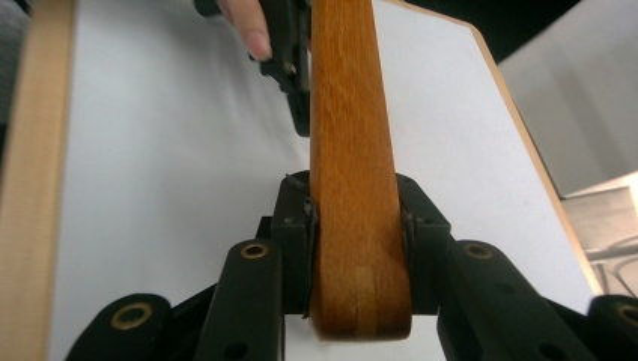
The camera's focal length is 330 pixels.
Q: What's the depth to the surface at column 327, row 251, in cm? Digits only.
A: 8.4
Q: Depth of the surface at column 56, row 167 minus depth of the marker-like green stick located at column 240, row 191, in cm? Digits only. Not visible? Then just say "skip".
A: skip
